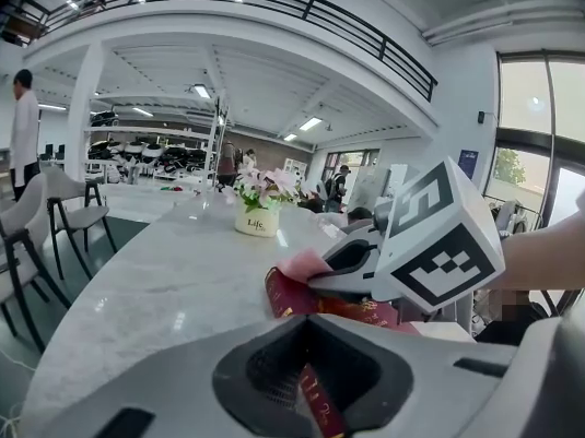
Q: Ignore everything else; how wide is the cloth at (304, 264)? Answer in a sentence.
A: That'd be about 3.7 centimetres.
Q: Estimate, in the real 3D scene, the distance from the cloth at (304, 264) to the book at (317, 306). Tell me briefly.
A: About 5.3 centimetres.
